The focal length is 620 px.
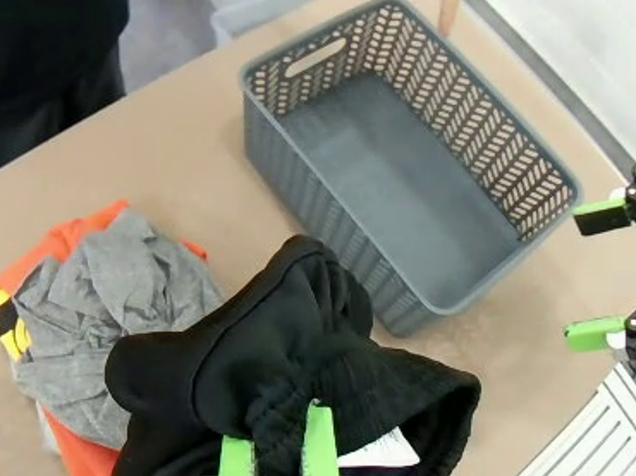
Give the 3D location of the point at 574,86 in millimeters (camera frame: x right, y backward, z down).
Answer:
(850, -1893, -491)

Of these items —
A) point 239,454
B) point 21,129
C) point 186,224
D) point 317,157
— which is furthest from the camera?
point 21,129

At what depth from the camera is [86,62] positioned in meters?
0.783

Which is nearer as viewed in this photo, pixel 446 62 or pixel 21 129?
pixel 446 62

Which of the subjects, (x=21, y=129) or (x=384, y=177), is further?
(x=21, y=129)

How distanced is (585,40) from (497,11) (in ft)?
1.135

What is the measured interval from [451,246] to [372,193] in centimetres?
10.5

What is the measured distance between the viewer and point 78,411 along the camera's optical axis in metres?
0.456

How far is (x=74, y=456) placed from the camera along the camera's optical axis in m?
0.485

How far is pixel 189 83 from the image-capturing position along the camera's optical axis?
0.708 meters

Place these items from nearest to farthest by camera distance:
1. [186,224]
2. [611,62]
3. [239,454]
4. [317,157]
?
[239,454], [186,224], [317,157], [611,62]

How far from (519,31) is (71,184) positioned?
5.742 ft

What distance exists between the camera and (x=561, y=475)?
0.740 meters

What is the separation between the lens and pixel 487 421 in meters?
0.611

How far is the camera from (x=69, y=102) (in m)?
0.852

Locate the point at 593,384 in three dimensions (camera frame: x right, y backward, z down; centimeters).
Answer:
(31.5, -64.7, 16.2)

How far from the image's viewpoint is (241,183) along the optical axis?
0.668 m

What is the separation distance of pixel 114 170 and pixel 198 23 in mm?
1361

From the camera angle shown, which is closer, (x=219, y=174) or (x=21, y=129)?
(x=219, y=174)

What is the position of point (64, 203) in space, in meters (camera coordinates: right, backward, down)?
(-0.269, -0.625, -0.037)

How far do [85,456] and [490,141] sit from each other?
513mm

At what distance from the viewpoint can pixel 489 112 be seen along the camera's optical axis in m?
0.637

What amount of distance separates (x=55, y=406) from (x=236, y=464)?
399 mm
